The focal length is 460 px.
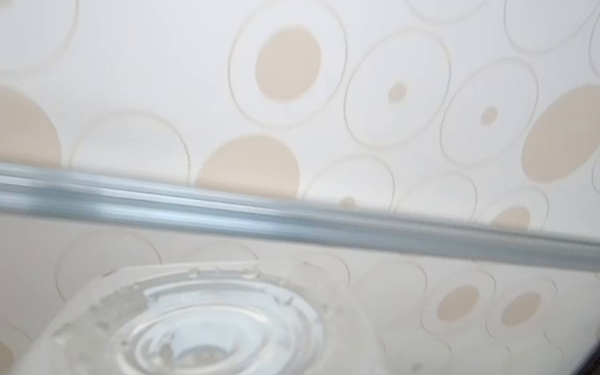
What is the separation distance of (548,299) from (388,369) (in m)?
0.240

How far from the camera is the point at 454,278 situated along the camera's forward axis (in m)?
0.618

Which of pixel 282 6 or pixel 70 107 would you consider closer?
pixel 70 107

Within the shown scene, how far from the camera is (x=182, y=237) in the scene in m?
0.437

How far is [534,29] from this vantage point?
0.473 meters

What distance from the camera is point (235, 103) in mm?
390

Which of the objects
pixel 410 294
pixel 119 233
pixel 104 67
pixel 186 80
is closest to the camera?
pixel 104 67

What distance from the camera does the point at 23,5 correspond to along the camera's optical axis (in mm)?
295

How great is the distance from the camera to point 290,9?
373 millimetres

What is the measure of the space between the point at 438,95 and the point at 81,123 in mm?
324

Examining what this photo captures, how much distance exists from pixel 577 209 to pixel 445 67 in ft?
0.958

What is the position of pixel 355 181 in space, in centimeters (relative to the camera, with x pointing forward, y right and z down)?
(47.9, 5.0, -0.4)

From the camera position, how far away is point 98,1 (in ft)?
1.030

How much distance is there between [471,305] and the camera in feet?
2.157

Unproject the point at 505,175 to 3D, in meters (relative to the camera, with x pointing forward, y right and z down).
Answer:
(0.554, 0.215, -0.010)

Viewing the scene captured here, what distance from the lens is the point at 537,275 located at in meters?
0.674

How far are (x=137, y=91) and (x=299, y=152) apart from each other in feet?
0.518

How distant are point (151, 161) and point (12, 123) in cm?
11.3

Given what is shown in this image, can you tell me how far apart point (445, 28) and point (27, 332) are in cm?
47.4

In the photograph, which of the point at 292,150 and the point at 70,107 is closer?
the point at 70,107

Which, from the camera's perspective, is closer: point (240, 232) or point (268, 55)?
point (268, 55)

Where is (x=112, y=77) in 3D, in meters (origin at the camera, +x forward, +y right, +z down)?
(0.340, -0.146, -0.080)

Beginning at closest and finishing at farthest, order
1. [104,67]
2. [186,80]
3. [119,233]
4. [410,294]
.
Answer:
1. [104,67]
2. [186,80]
3. [119,233]
4. [410,294]
